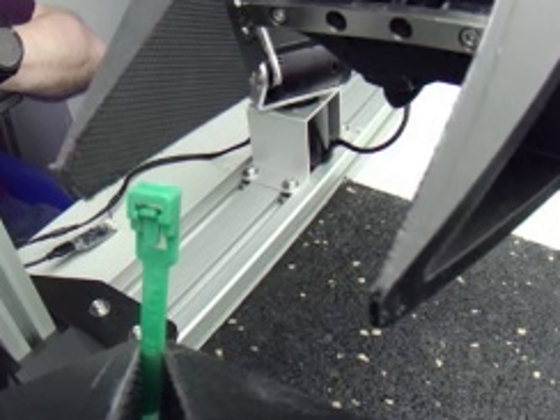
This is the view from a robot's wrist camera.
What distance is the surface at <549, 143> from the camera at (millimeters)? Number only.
114

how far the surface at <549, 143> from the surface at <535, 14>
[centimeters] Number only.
3.6

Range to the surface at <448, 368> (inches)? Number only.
12.5

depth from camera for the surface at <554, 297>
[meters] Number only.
0.352

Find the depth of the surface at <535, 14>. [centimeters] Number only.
8.8

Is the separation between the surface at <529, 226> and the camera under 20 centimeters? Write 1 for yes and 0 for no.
0

